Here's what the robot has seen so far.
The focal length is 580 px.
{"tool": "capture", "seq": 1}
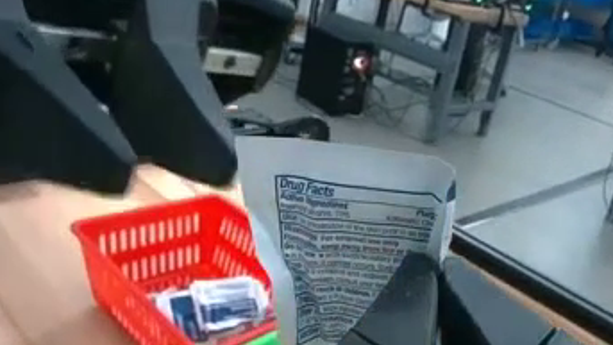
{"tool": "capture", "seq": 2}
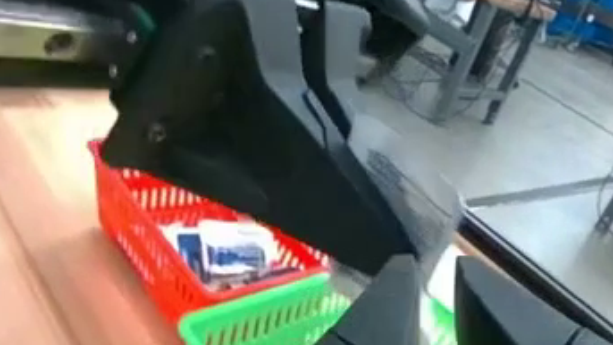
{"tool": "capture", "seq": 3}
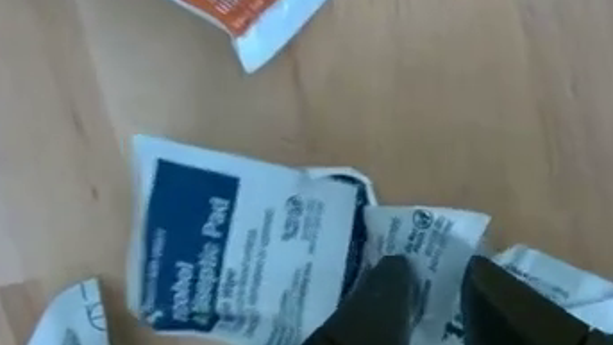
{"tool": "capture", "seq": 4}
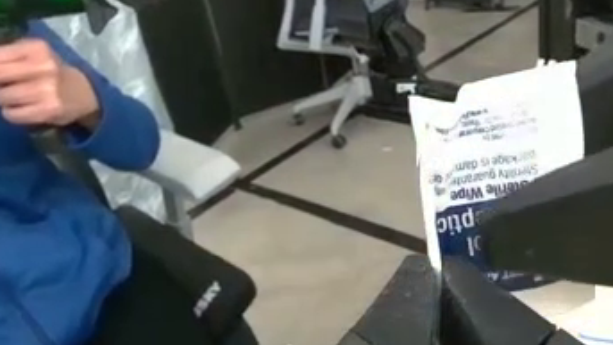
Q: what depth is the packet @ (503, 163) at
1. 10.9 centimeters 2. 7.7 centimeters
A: 1
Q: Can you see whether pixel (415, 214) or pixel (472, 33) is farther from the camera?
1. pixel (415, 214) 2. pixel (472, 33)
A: 2
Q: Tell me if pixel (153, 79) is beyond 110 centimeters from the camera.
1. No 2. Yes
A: 2
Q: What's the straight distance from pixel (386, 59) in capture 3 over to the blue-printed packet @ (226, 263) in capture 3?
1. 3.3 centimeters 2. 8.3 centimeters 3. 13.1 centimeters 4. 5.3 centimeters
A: 4
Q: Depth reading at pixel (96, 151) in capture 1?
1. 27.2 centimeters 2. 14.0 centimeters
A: 2
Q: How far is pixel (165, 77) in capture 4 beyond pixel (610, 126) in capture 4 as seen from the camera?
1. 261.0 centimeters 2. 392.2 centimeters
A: 1
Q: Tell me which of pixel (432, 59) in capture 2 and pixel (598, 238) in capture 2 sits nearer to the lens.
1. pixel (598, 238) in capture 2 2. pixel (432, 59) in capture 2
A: 1
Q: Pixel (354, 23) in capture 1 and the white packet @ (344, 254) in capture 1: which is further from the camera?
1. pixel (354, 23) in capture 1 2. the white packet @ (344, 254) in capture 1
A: 1
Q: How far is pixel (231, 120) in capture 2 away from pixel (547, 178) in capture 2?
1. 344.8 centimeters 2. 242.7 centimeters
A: 1
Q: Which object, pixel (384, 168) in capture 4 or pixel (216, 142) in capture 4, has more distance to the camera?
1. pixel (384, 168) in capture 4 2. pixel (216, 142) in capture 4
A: 2
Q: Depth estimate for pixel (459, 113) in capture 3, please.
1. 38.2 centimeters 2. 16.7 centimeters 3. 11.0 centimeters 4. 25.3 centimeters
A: 3
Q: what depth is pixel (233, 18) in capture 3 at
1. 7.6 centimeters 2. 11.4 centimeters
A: 2
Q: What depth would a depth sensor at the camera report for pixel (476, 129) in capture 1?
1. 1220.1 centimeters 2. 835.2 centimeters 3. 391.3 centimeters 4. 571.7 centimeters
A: 3
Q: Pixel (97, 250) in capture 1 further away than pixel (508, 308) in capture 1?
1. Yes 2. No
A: 1
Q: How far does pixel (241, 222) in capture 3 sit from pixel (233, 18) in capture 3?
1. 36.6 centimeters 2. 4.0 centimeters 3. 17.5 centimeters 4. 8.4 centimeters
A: 2
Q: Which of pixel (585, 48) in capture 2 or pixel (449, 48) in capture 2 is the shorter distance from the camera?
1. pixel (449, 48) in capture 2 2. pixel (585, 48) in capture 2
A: 1
